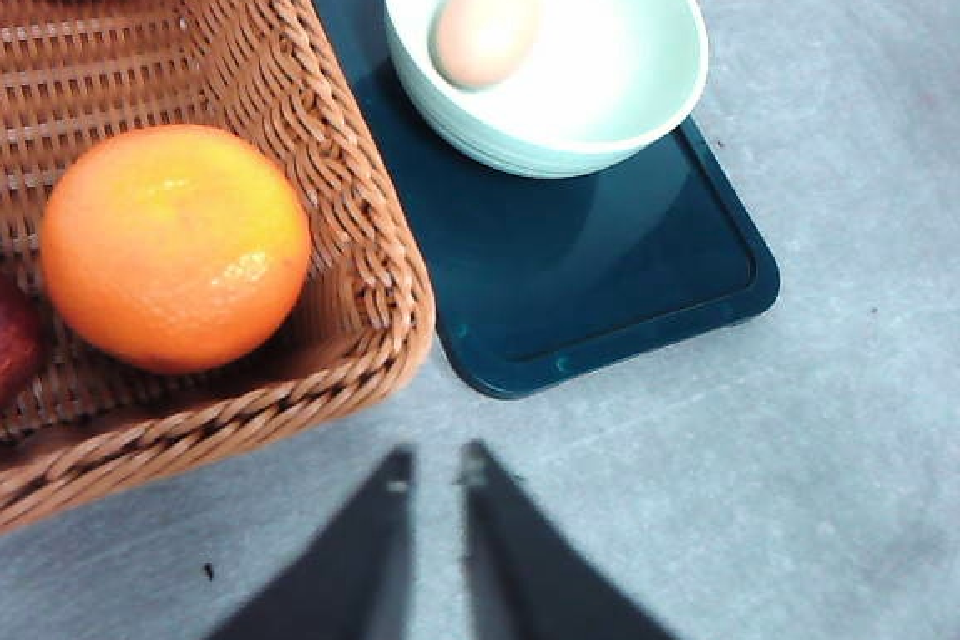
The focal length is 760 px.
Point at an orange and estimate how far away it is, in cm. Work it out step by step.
Pixel: (176, 238)
Endpoints: (160, 128), (190, 372)
Size in pixels = sqrt((190 - 160)^2 + (372 - 128)^2) = 246 px
Actual size: about 7.2 cm
Distance = focal length * actual size / size in pixels = 760 * 7.2 / 246 = 22.2 cm
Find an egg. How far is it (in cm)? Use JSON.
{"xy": [486, 24], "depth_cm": 33.6}
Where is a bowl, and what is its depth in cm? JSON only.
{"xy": [613, 74], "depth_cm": 34.8}
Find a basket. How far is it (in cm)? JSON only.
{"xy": [15, 79], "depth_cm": 28.1}
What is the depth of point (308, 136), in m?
0.258
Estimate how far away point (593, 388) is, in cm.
30.7
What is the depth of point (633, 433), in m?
0.304
